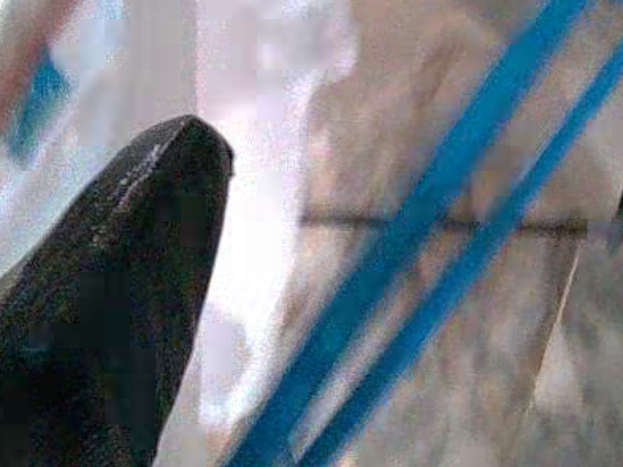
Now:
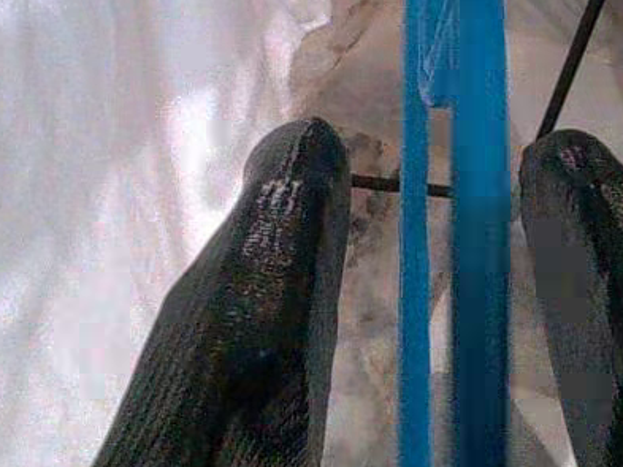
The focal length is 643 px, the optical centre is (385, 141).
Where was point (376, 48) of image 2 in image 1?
[456, 96]
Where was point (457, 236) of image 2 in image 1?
on the gripper
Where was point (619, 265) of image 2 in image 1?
on the gripper
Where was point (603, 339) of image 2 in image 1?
on the gripper
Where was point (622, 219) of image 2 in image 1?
on the gripper
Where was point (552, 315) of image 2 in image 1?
on the gripper
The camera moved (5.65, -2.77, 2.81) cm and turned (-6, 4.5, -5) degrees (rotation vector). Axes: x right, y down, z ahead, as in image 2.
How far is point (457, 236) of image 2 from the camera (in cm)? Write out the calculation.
In image 1: it moves with the camera, so can't triangulate
Depth ≈ 9.4 cm
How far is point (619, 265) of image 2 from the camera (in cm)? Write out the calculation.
In image 1: it moves with the camera, so can't triangulate
Depth ≈ 6.7 cm
